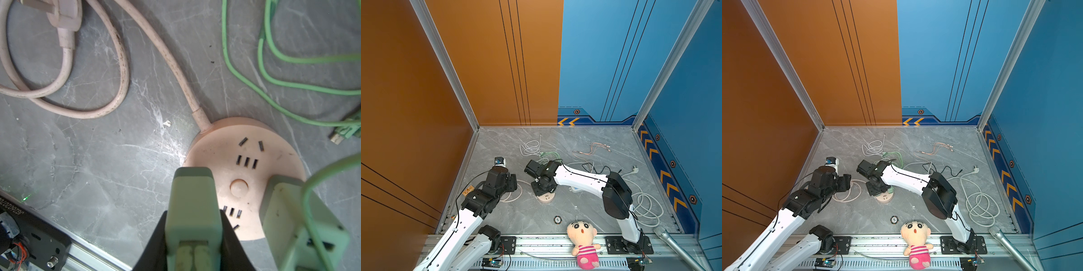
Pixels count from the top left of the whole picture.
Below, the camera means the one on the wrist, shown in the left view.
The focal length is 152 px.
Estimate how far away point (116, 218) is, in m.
0.190
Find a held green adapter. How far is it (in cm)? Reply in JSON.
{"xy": [192, 194], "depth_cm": 8.2}
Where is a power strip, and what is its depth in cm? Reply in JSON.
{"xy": [247, 150], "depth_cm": 11.7}
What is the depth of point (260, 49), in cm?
11.7
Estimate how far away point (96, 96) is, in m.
0.155
